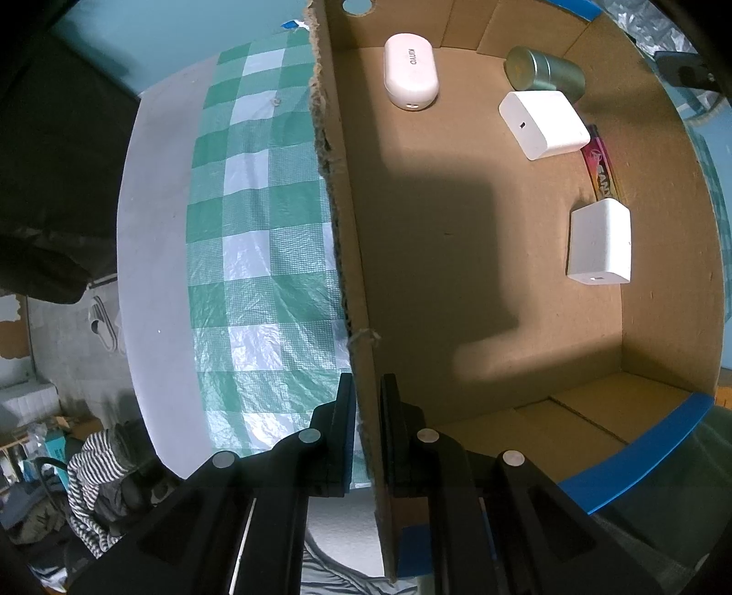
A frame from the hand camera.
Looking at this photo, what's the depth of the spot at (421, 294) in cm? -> 16.4 cm
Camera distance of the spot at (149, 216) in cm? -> 16.3 cm
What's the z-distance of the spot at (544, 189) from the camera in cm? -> 16.0 cm
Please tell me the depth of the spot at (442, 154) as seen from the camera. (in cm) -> 16.0 cm
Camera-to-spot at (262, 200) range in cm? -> 16.3 cm
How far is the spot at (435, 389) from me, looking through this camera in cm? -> 16.7 cm
